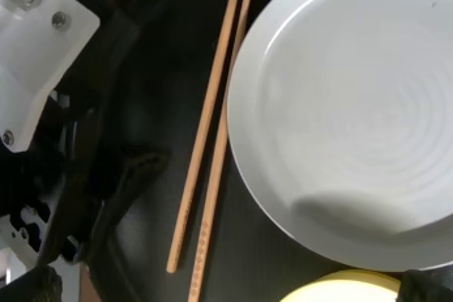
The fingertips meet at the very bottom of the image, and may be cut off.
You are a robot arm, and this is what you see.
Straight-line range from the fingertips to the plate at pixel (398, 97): 19.8 cm.
